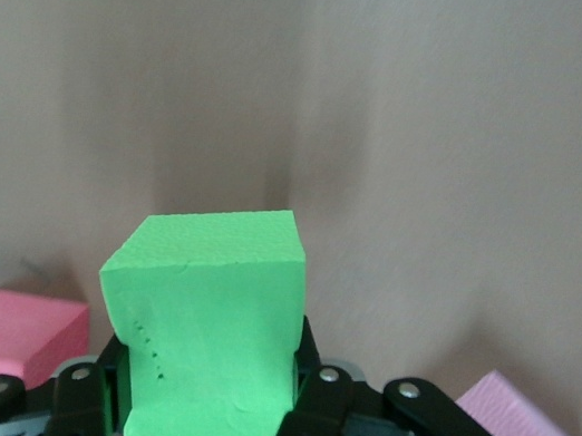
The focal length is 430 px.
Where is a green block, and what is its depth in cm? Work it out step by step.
Pixel: (203, 289)
Opposite edges: (114, 332), (301, 329)
Size in the image = √((301 − 114)² + (332 − 329)²) = 187 px
Actual size ≈ 5.5 cm
Depth = focal length × actual size / size in the image = 430 × 5.5 / 187 = 12.6 cm
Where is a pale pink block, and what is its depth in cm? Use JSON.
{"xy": [493, 401], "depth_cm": 20.4}
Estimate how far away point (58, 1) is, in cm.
21.1
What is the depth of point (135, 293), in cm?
12.3
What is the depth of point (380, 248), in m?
0.207
